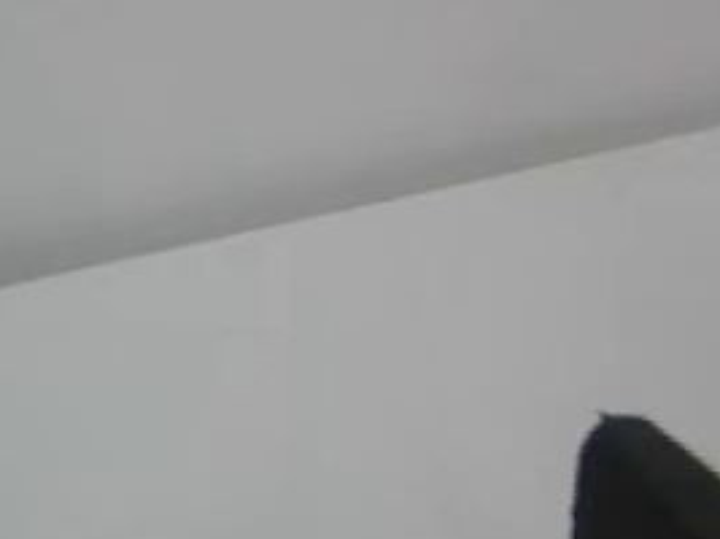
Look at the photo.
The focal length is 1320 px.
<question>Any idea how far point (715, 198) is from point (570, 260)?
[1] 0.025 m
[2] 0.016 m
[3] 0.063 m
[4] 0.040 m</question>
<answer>[3] 0.063 m</answer>
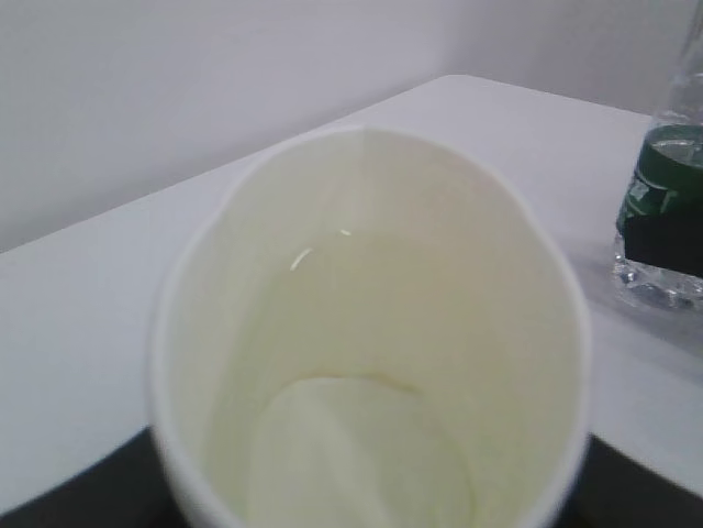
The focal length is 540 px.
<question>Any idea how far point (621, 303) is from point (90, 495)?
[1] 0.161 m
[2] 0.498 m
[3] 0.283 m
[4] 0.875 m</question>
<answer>[3] 0.283 m</answer>
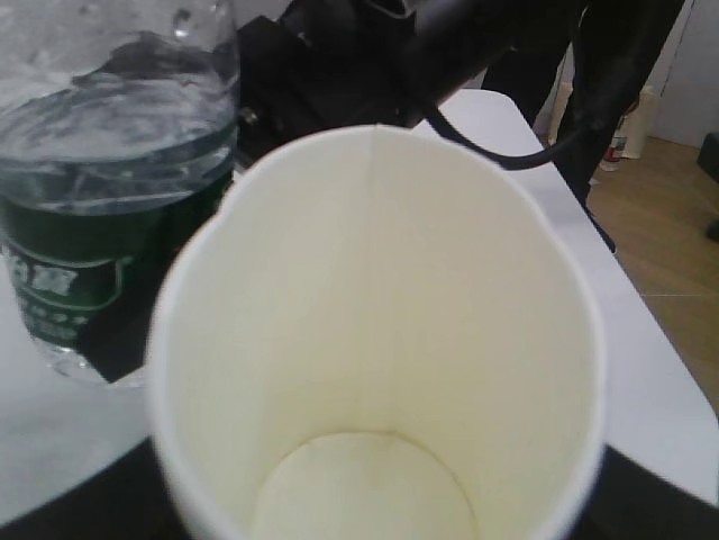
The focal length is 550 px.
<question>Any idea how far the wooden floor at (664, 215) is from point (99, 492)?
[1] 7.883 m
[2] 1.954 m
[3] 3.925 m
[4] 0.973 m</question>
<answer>[2] 1.954 m</answer>
